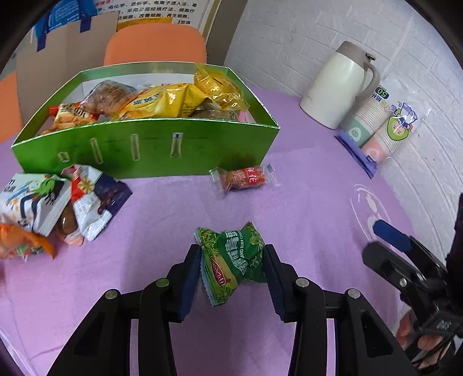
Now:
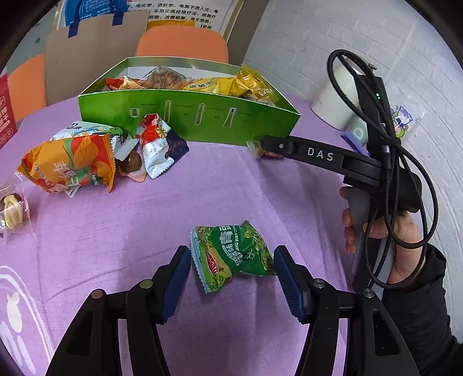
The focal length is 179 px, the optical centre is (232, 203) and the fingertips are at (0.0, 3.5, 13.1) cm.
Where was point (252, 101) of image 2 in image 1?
[204, 120]
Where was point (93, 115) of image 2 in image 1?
[31, 163]
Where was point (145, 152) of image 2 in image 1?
[75, 211]
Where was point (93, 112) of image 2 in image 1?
[30, 158]
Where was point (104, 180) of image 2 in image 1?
[44, 249]
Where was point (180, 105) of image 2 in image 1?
[109, 141]
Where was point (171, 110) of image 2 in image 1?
[100, 148]
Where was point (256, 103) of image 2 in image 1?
[210, 121]
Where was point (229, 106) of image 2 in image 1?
[171, 131]
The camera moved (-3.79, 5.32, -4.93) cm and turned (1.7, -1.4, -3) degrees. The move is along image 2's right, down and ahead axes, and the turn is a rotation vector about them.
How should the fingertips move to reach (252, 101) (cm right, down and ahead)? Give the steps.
In image 1: (204, 120)
Lens distortion: too large to triangulate
Depth ≈ 17.8 cm
Right of the camera ≈ 2.2 cm
Down from the camera ≈ -11.5 cm
Offset = (right, down, depth) − fingertips = (2.2, -11.5, 17.8) − (0.0, 3.5, 13.1) = (2.2, -15.0, 4.7) cm
Would the fingertips close on that exact spot? no
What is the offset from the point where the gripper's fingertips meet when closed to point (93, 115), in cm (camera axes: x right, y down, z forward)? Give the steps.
In image 1: (31, 163)
Lens distortion: too large to triangulate
Depth ≈ 13.7 cm
Right of the camera ≈ -15.6 cm
Down from the camera ≈ -9.9 cm
Offset = (right, down, depth) − fingertips = (-15.6, -9.9, 13.7) − (0.0, 3.5, 13.1) = (-15.6, -13.4, 0.6) cm
Would the fingertips close on that exact spot? no
